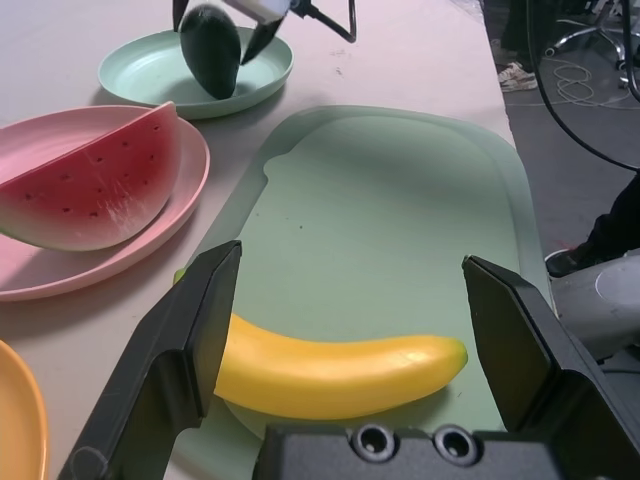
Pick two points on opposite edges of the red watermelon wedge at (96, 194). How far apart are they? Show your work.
Actual size ~ 10.0 cm
Endpoints: (12, 236), (179, 154)
Size in the image = sqrt((179 - 12)**2 + (236 - 154)**2) = 186 px
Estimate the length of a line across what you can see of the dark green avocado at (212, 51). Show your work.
Actual size ~ 4.9 cm
Endpoints: (182, 51), (240, 51)
Size in the image = 240 - 182 = 58 px
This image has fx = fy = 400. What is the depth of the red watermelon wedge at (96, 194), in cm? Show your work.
Distance from the camera = focal length * actual size / size in the image = 400 * 10.0 / 186 = 21.5 cm
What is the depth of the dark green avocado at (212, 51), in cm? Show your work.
Distance from the camera = focal length * actual size / size in the image = 400 * 4.9 / 58 = 33.8 cm
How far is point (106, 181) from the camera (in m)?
0.207
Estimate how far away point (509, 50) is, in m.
2.301
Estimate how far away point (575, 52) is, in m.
2.473
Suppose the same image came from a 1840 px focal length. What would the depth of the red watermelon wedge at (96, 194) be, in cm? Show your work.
Distance from the camera = focal length * actual size / size in the image = 1840 * 10.0 / 186 = 98.9 cm
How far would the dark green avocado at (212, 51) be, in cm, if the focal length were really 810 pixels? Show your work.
Distance from the camera = focal length * actual size / size in the image = 810 * 4.9 / 58 = 68.4 cm
